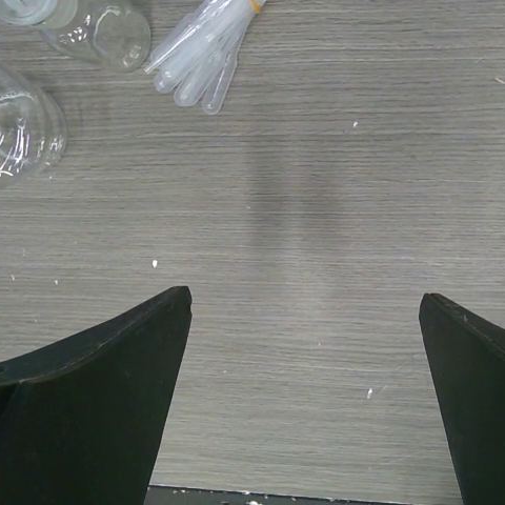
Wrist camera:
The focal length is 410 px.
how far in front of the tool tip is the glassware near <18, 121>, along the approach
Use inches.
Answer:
Roughly 5.2 inches.
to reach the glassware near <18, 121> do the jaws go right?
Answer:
No.
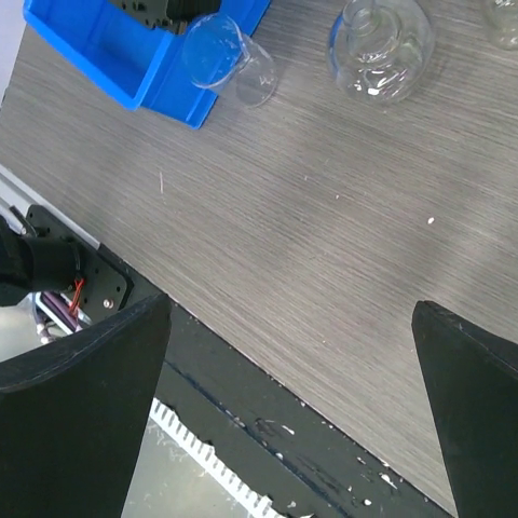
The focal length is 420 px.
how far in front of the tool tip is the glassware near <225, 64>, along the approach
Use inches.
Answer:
Roughly 10.5 inches.
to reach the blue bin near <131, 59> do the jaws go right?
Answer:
No.
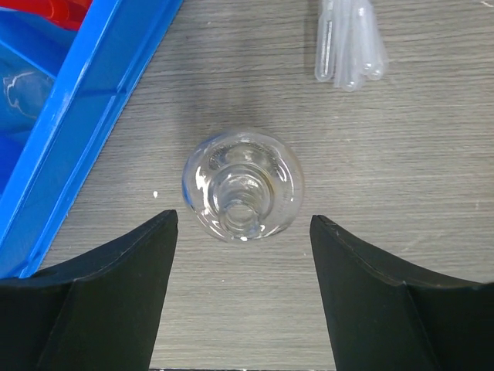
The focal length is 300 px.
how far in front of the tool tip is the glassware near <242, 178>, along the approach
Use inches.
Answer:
Roughly 1.3 inches.
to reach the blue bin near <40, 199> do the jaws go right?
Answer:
No.
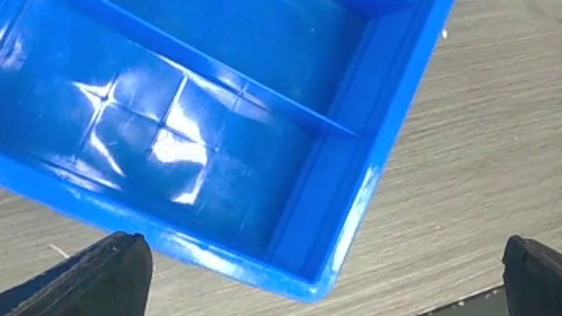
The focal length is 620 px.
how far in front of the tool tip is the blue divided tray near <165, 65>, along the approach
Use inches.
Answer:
Roughly 7.4 inches.
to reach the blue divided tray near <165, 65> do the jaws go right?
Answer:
No.
